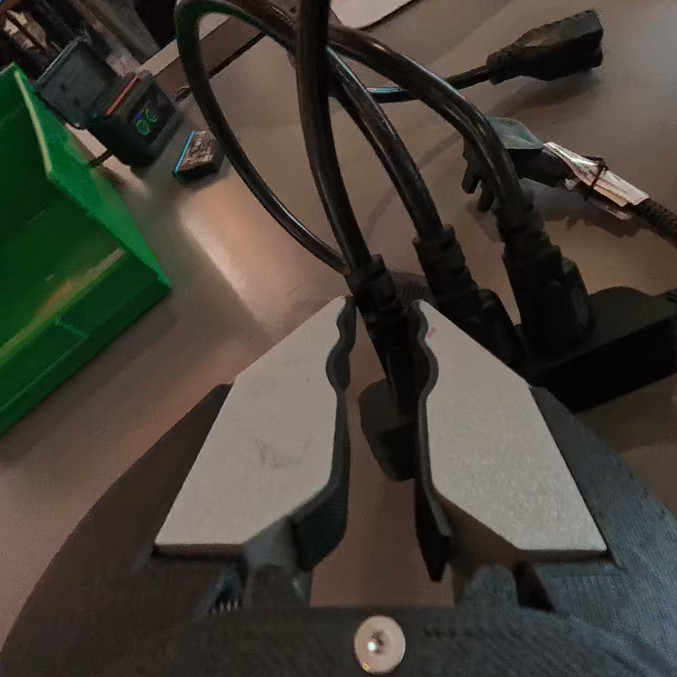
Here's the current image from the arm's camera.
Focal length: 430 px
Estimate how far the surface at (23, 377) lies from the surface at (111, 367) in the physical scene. ~4.8 centimeters.
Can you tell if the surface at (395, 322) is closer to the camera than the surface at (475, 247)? Yes.
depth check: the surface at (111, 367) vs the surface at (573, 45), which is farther The surface at (111, 367).
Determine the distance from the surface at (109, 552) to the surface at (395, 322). ~10.2 centimeters.
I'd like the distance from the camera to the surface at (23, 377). ~30.4 centimeters.
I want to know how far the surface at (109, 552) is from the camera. ~6.7 centimeters.
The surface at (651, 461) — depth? ~14.9 centimeters.
